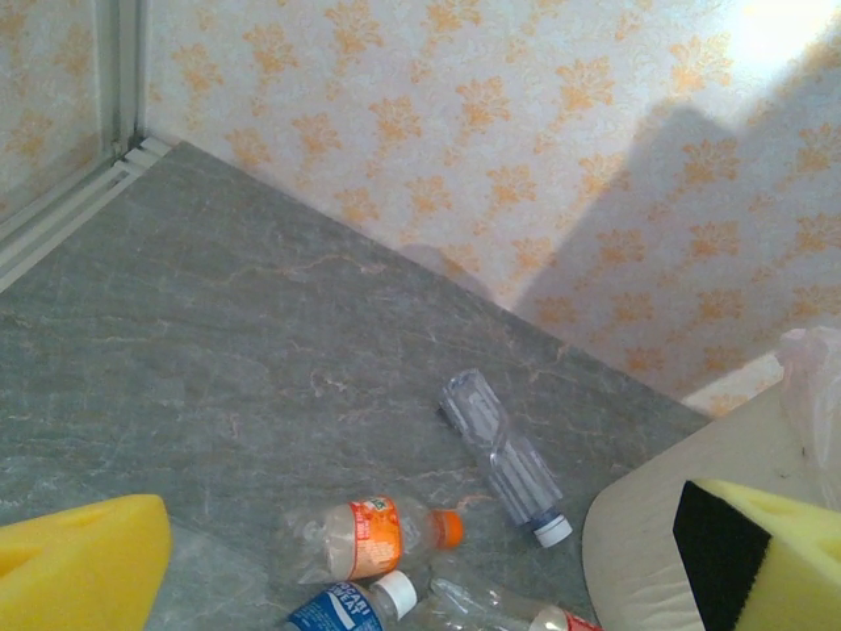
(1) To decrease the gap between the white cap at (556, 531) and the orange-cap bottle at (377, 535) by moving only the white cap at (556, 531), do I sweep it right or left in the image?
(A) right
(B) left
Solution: B
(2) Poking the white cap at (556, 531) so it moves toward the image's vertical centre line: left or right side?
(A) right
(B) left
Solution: A
